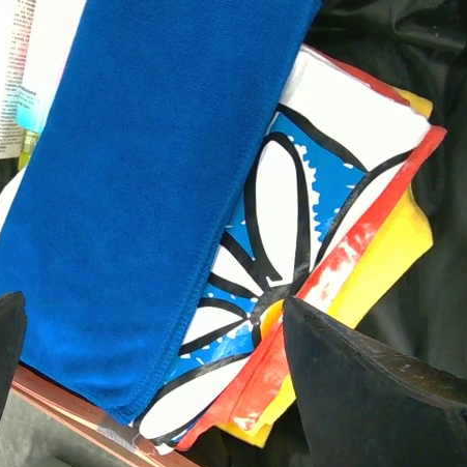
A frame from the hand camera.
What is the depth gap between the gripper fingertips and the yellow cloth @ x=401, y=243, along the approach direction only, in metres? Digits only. 0.099
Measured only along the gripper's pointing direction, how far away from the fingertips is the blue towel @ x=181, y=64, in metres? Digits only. 0.171
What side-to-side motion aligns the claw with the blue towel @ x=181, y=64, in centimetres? right by 1.2
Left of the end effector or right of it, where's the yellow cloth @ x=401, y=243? right
